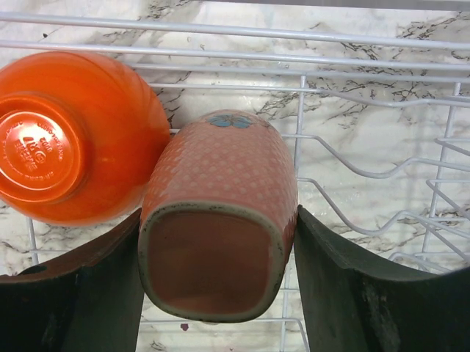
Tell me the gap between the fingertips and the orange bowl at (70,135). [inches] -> 3.3
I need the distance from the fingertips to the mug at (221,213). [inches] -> 2.0
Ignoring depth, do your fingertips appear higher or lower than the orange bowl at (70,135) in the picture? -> lower
